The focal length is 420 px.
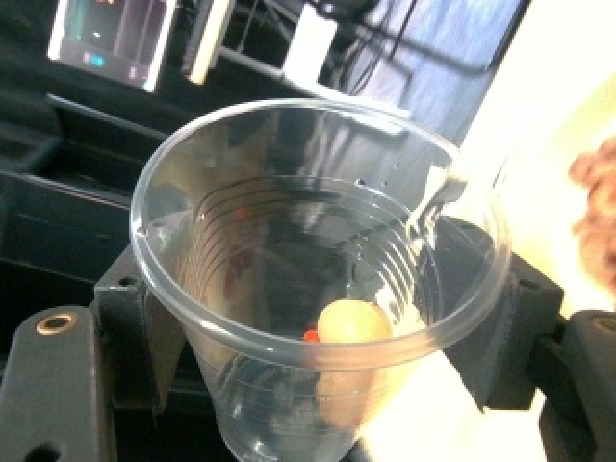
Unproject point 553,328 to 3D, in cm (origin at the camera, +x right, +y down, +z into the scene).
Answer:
(4.4, 1.8, 7.9)

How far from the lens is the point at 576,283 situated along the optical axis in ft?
0.557

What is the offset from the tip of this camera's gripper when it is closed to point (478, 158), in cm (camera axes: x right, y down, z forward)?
(14.6, -6.9, 26.2)

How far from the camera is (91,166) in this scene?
5.244 ft

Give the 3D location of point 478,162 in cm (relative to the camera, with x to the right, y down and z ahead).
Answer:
(14.5, -5.9, 37.4)

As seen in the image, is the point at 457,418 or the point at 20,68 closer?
the point at 457,418

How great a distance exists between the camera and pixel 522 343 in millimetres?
79

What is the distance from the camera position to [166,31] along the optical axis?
1.435 meters

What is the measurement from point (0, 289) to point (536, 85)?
1.105 m

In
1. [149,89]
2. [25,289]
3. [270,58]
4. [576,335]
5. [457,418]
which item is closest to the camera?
[576,335]

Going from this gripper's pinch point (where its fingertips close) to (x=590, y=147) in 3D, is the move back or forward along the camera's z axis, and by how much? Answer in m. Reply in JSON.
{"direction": "forward", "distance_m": 0.064}

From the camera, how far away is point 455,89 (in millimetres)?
1340

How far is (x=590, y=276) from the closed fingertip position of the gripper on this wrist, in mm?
116

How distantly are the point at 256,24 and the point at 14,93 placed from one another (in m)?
0.999

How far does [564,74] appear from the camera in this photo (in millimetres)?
323

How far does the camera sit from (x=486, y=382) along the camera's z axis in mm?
85

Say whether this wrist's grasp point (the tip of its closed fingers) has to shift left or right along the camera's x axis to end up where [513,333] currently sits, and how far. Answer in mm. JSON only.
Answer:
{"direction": "right", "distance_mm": 37}

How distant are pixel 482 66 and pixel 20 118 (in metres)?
1.681

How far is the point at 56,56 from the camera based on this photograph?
1.371 metres

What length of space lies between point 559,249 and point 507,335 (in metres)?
0.118

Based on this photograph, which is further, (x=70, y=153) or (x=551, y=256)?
(x=70, y=153)

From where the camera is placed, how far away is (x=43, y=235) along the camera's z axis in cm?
114.1

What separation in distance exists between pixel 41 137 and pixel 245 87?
0.876m

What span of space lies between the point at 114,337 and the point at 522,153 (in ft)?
0.575

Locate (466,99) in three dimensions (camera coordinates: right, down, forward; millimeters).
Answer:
(468, -393, 1285)

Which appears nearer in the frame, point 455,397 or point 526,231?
point 526,231

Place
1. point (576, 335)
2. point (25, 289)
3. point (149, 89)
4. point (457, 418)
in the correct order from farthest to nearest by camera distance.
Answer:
point (149, 89) > point (25, 289) > point (457, 418) > point (576, 335)
